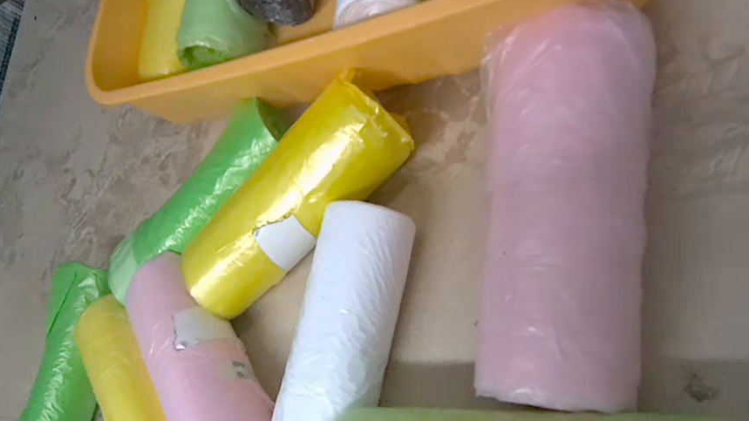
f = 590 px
Q1. Would shoving the pink roll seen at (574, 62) leftward bring it closer to the middle of the picture?
A1. yes

Q2. Which side of the image centre has room free of the pink roll, left or right?
A2. left

